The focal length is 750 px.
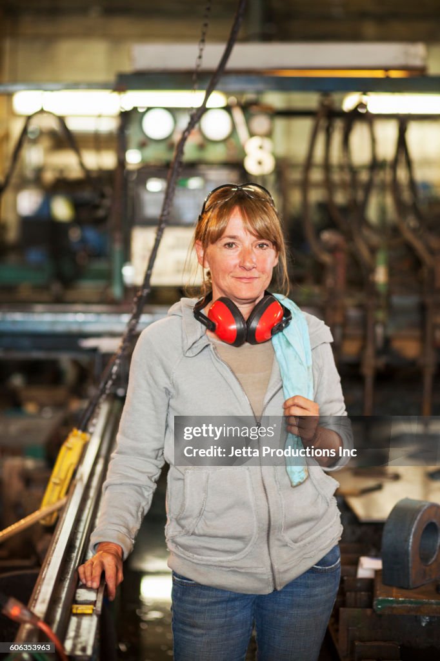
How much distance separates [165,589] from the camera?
3334 millimetres

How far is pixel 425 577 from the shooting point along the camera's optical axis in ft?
8.21

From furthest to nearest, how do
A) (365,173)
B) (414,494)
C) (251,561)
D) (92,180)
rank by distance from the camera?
(365,173) > (92,180) > (414,494) > (251,561)

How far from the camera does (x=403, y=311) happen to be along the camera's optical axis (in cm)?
582

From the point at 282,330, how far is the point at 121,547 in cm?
60

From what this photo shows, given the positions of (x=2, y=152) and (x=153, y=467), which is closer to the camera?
(x=153, y=467)

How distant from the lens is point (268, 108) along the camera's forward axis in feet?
19.8

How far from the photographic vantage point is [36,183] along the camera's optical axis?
1257cm

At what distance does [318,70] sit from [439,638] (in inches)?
137

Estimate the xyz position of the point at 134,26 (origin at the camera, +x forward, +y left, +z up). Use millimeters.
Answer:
(14828, 1690, 6015)

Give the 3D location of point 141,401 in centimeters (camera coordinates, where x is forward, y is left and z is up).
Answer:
(167, 17, -16)

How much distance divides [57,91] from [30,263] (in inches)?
265

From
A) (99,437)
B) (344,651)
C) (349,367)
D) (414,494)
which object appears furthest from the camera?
(349,367)

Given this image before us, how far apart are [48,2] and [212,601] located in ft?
49.9

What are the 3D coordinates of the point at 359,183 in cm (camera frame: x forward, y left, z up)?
(1195, -223, 234)

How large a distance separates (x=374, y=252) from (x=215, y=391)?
583 centimetres

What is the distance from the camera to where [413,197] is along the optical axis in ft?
18.8

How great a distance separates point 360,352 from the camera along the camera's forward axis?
5.65m

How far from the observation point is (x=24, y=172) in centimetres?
1377

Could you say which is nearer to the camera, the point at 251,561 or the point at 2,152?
the point at 251,561

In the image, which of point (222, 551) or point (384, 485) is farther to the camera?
point (384, 485)

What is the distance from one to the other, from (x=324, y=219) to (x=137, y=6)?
21.1 ft

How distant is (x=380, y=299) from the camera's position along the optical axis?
5.82m
